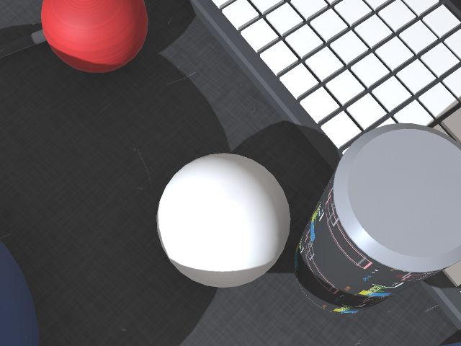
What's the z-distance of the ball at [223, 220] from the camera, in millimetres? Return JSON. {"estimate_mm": 264}
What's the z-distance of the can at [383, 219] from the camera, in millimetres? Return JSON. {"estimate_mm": 194}
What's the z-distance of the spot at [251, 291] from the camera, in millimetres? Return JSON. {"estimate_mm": 319}
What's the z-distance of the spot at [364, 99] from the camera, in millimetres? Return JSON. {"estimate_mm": 339}
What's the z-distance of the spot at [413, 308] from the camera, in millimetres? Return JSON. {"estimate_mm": 316}
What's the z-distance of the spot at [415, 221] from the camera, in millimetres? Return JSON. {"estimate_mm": 194}
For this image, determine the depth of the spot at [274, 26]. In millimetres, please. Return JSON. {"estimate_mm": 356}
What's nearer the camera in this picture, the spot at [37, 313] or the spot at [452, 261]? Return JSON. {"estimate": "spot at [452, 261]"}
